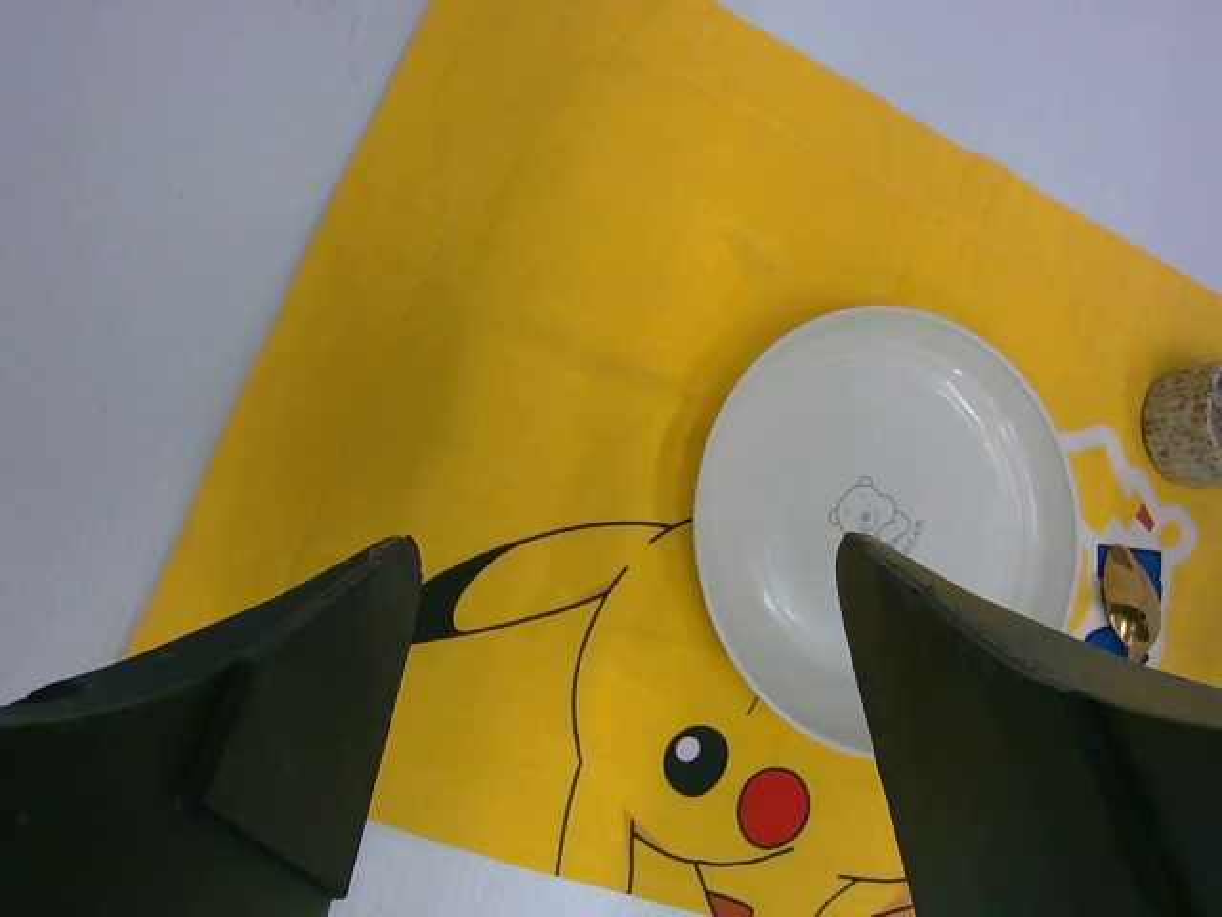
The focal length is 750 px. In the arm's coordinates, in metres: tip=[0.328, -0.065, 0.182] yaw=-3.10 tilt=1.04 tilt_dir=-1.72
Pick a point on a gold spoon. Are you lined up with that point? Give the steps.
Gold spoon: at (1131, 597)
Where the gripper would land if lowered vertically: (508, 561)
Error right in the picture: about 0.325 m
Error up in the picture: about -0.019 m
Picture right, in the arm's axes = (cos(yaw), sin(yaw)) = (cos(-3.10), sin(-3.10)) = (-0.999, -0.042)
Picture up, in the arm's axes = (-sin(yaw), cos(yaw)) = (0.042, -0.999)
Move = error right * picture right + error up * picture up = 0.325 * (-0.999, -0.042) + (-0.019) * (0.042, -0.999) = (-0.325, 0.005) m
New position = tip + move = (0.328, -0.065) + (-0.325, 0.005) = (0.003, -0.060) m
Length of the move = sqrt((-0.325)^2 + 0.005^2) = 0.325 m
Lined up (within 0.02 m)? 0.325 >= 0.02, so no
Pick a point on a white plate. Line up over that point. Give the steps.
White plate: at (881, 421)
Where the gripper would land if lowered vertically: (508, 561)
Error right in the picture: about 0.172 m
Error up in the picture: about 0.065 m
Picture right, in the arm's axes = (cos(yaw), sin(yaw)) = (cos(-3.10), sin(-3.10)) = (-0.999, -0.042)
Picture up, in the arm's axes = (-sin(yaw), cos(yaw)) = (0.042, -0.999)
Move = error right * picture right + error up * picture up = 0.172 * (-0.999, -0.042) + 0.065 * (0.042, -0.999) = (-0.169, -0.072) m
New position = tip + move = (0.328, -0.065) + (-0.169, -0.072) = (0.159, -0.137) m
Length of the move = sqrt((-0.169)^2 + (-0.072)^2) = 0.184 m
Lined up to begin with (within 0.02 m)? 0.184 >= 0.02, so no
